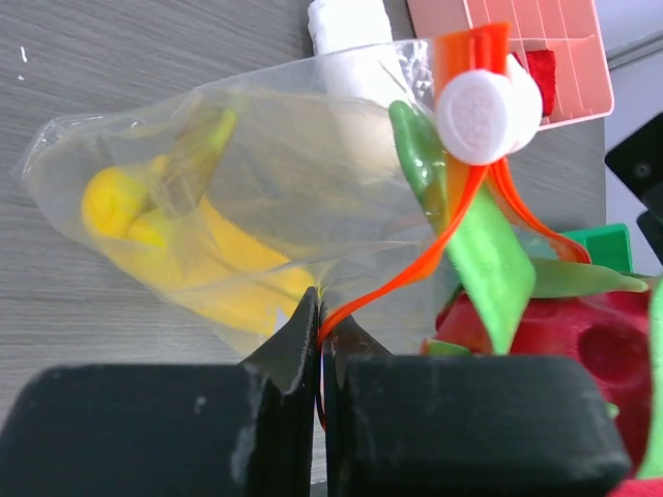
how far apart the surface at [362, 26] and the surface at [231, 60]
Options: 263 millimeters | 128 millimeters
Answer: 128 millimeters
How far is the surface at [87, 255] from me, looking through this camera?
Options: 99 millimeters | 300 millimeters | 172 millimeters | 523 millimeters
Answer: 300 millimeters
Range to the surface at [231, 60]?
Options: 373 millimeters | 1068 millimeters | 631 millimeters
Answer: 373 millimeters
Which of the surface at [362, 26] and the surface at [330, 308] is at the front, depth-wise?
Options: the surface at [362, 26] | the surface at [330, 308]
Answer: the surface at [330, 308]
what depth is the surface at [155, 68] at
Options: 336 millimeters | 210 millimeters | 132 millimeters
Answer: 336 millimeters
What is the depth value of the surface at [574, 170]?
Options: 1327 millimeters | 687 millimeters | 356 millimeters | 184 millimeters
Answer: 687 millimeters
